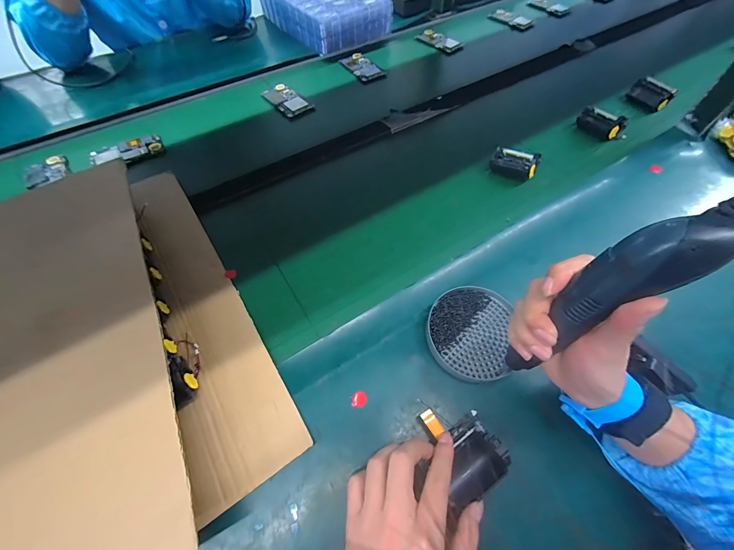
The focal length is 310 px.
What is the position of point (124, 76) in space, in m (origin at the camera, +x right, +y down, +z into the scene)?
(-0.596, -0.487, 0.765)

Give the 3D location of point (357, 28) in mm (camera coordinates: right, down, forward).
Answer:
(-23, -582, 735)

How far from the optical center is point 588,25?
93.1 cm

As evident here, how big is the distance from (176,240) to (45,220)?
7.18 inches

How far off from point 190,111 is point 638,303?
0.80 metres

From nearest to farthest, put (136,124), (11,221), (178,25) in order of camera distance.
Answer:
1. (11,221)
2. (136,124)
3. (178,25)

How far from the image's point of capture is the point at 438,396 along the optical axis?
1.147ft

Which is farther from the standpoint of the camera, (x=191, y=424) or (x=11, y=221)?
(x=11, y=221)

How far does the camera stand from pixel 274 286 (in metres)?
0.43

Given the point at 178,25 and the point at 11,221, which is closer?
the point at 11,221

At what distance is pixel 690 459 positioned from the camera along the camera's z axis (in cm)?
25.8

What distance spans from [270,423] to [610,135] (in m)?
0.73

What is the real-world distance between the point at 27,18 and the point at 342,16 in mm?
624

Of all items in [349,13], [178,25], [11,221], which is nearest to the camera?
[11,221]

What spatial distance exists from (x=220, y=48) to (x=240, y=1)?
0.467 ft

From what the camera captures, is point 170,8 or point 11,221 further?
point 170,8

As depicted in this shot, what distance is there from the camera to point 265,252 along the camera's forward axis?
0.46m

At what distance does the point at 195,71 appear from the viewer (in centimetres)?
87.8

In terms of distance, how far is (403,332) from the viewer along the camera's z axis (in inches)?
15.13

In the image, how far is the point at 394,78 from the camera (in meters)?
0.86

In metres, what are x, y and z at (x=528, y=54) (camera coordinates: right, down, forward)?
(0.468, -0.637, 0.897)

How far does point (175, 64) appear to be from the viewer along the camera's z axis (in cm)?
83.6

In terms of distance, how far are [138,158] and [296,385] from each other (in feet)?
1.67
